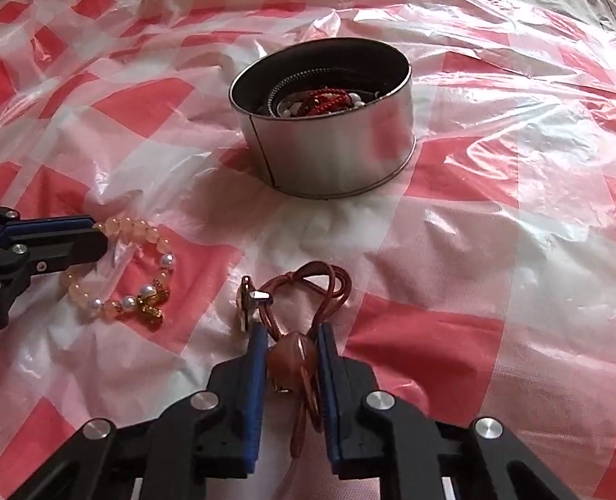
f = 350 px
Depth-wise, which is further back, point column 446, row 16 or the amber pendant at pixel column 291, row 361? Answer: Point column 446, row 16.
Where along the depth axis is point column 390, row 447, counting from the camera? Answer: 6.4 cm.
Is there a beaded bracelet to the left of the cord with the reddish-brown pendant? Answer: Yes, there is.
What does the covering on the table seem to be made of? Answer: Thin, shiny plastic
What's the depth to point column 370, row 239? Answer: 14.9 cm.
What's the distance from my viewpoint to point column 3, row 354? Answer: 12.7 cm.
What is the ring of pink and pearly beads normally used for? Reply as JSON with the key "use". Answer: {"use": "worn around the wrist as jewelry"}
